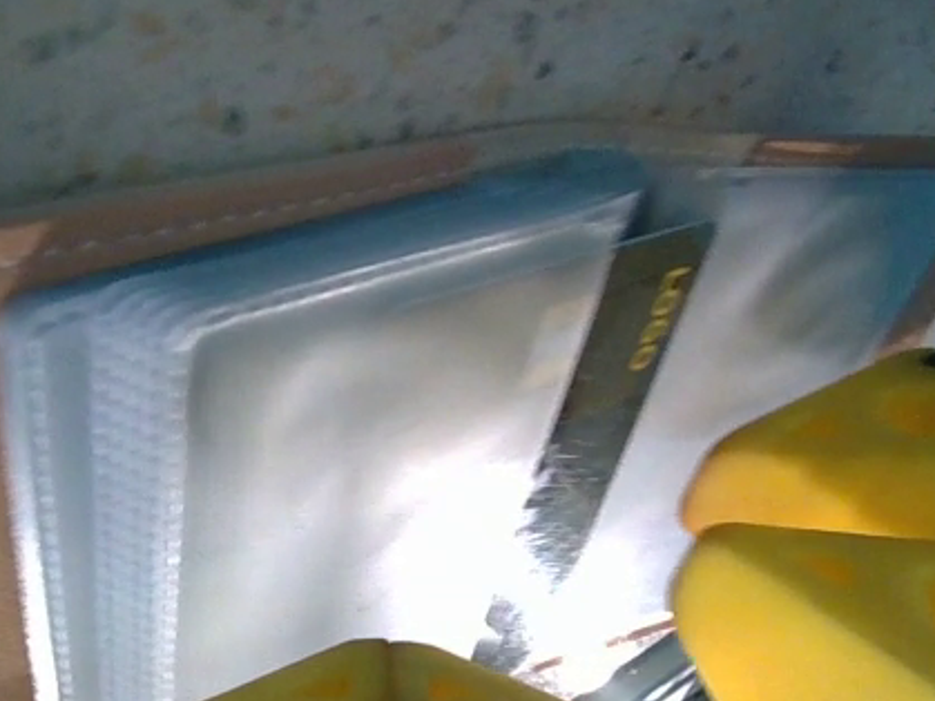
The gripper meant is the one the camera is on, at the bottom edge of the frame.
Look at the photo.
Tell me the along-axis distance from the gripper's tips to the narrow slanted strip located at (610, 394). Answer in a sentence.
To be level with the narrow slanted strip located at (610, 394), the gripper must still advance 3.2 centimeters.

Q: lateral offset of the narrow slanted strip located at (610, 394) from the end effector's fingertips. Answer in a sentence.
The lateral move that lines the hand up with the narrow slanted strip located at (610, 394) is 2.9 centimeters right.

